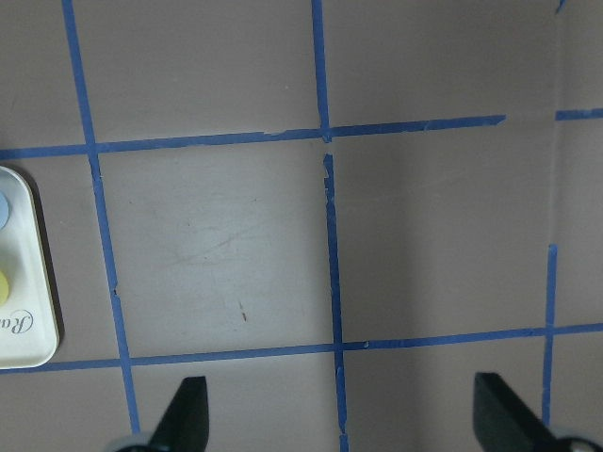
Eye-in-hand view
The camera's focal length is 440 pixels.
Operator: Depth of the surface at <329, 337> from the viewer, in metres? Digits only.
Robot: 0.493
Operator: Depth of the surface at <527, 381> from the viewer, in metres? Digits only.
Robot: 0.510
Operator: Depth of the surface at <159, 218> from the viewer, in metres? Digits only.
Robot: 0.461
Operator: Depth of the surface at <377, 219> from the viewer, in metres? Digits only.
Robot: 0.466
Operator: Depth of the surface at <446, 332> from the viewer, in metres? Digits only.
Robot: 0.495
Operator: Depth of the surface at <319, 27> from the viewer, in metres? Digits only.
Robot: 0.427
